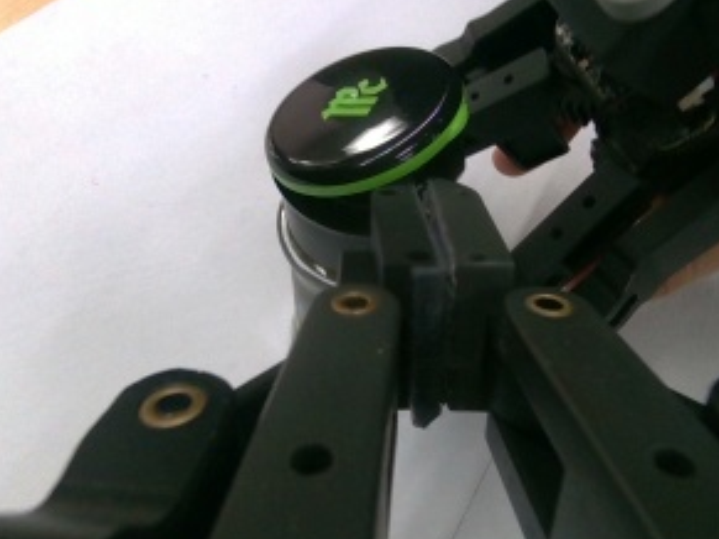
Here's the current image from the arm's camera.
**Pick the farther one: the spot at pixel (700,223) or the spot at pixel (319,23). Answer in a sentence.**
Comparing the spot at pixel (700,223) with the spot at pixel (319,23), the object at greater depth is the spot at pixel (319,23).

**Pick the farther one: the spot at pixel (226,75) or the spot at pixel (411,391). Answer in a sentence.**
Comparing the spot at pixel (226,75) with the spot at pixel (411,391), the object at greater depth is the spot at pixel (226,75).

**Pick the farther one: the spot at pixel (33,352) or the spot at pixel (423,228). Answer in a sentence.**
Comparing the spot at pixel (33,352) with the spot at pixel (423,228), the object at greater depth is the spot at pixel (33,352).

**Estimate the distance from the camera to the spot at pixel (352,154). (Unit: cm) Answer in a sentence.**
Looking through the camera, the spot at pixel (352,154) is about 10.5 cm away.

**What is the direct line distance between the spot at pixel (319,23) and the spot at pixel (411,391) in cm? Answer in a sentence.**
The spot at pixel (319,23) and the spot at pixel (411,391) are 25.5 cm apart.

